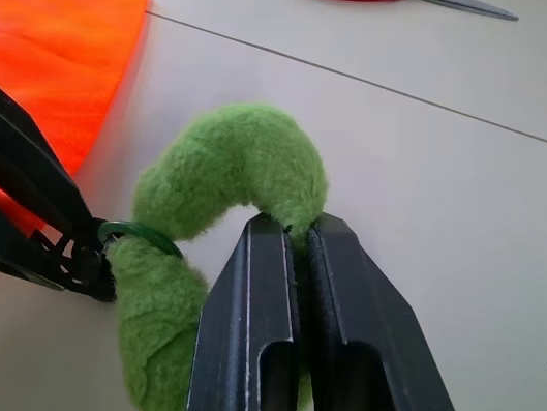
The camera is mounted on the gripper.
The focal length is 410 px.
**Question:** Estimate the camera's range to the spot at (202, 32). [centimetres]
**Answer:** In this image, the depth of the spot at (202, 32) is roughly 24.7cm.

**Question:** Of the spot at (57, 48) and the spot at (191, 227), which one is farther from the camera?
**Answer:** As for the spot at (191, 227) and the spot at (57, 48), the farther away is the spot at (57, 48).

**Question:** From this vantage point, how far off is the spot at (232, 46)? [centimetres]
**Answer:** Along the camera's viewing axis, the spot at (232, 46) is 24.0cm out.

**Question:** depth from camera for the spot at (122, 163)
[centimetres]
**Answer:** The spot at (122, 163) appears at a camera distance of 16.8cm.

